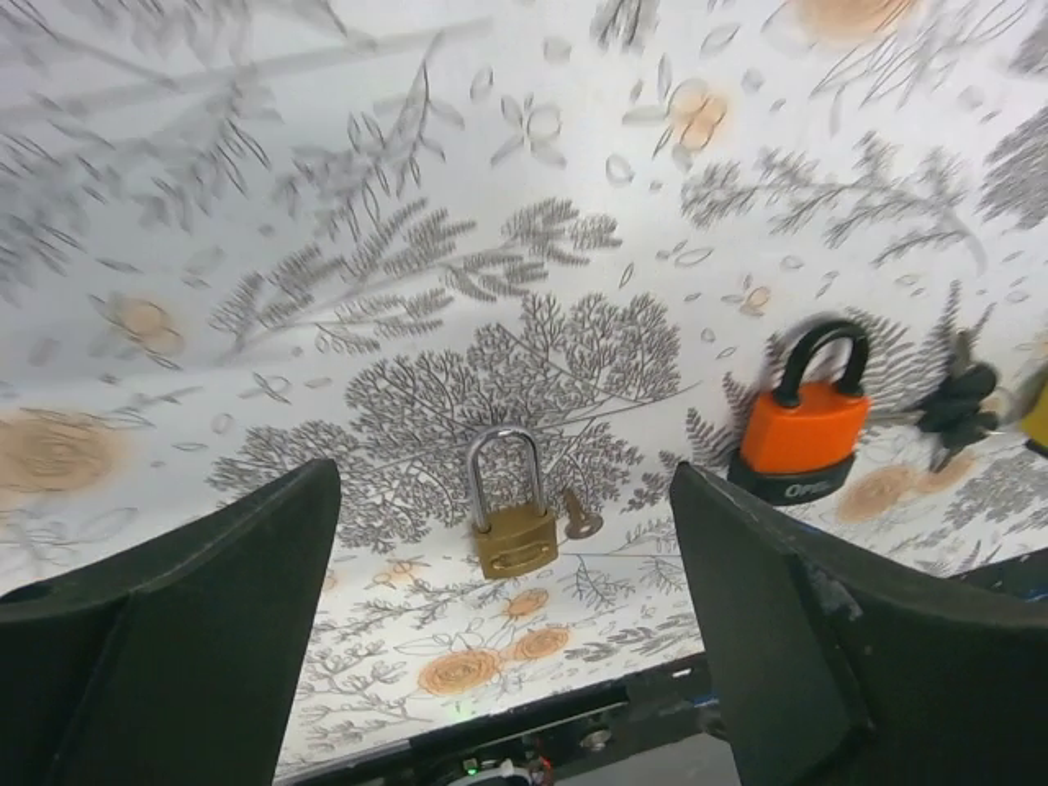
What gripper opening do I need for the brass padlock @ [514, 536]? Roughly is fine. 0.03 meters
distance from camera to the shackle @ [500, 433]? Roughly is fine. 0.21 meters
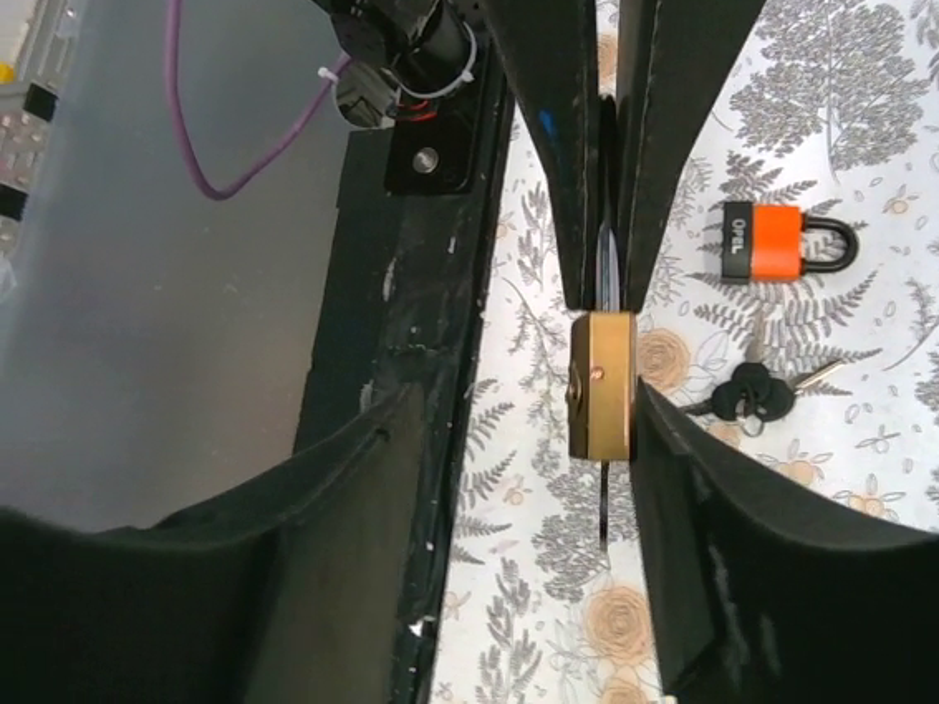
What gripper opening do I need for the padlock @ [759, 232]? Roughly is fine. 0.04 meters
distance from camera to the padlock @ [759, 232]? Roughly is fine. 0.36 meters
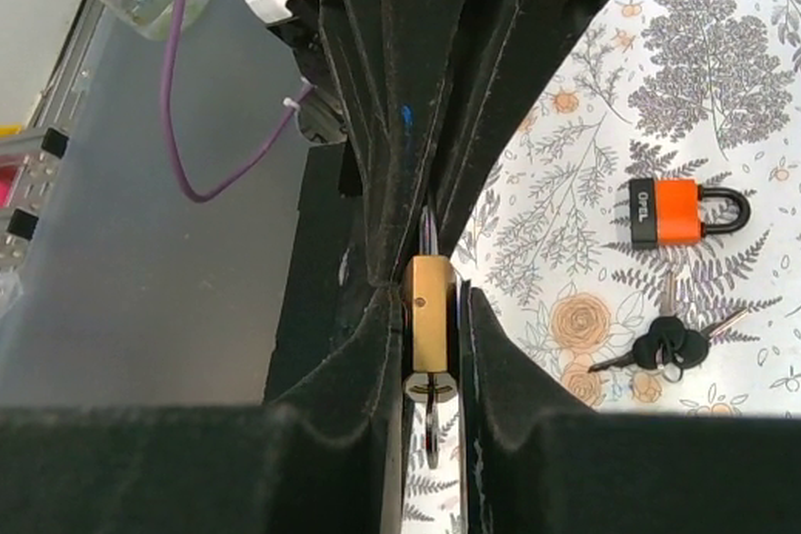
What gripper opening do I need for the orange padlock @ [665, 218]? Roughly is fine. 0.04 meters
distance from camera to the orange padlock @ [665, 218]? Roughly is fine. 0.38 meters
